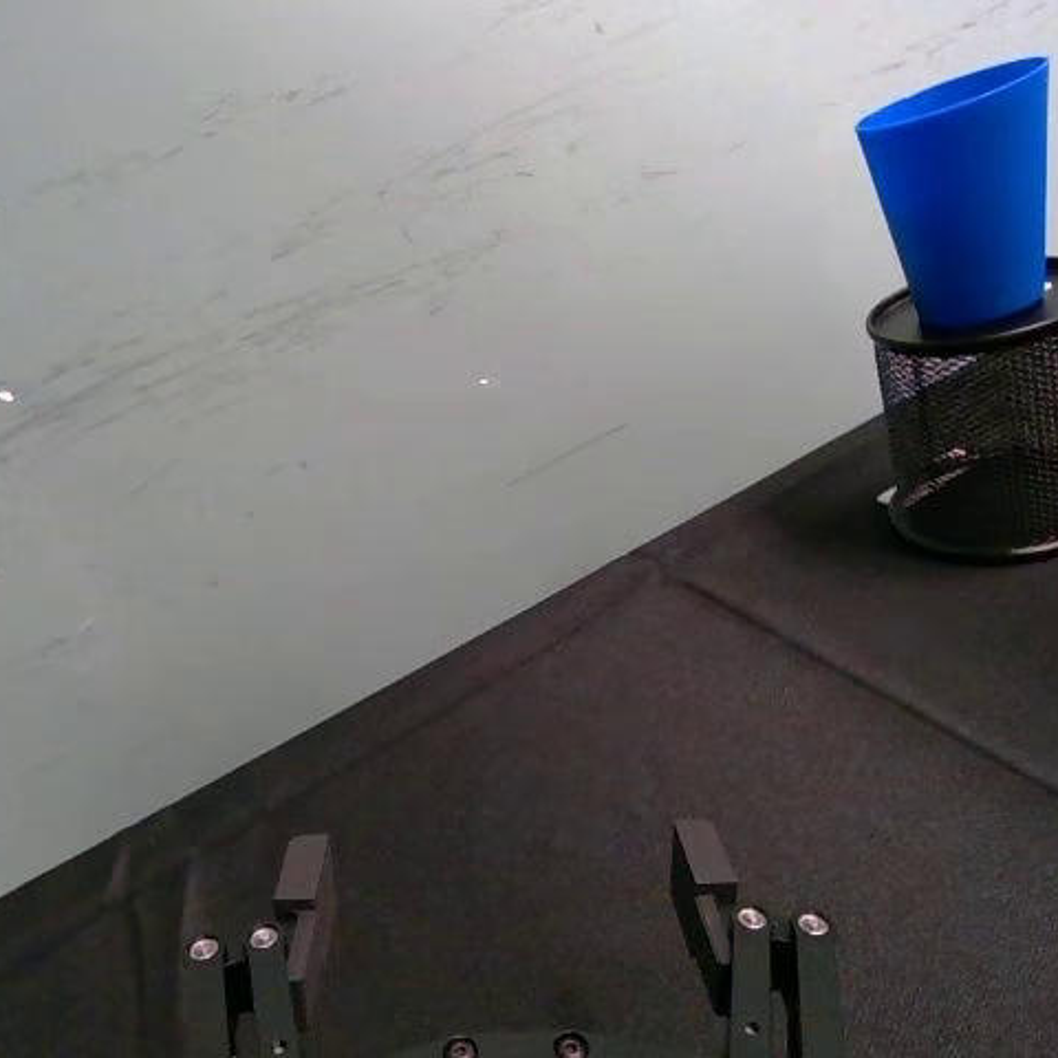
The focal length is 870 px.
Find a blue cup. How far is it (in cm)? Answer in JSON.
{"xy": [957, 153], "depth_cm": 30.0}
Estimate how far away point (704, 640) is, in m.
0.384
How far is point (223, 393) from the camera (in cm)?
64.7
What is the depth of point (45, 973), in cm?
35.4
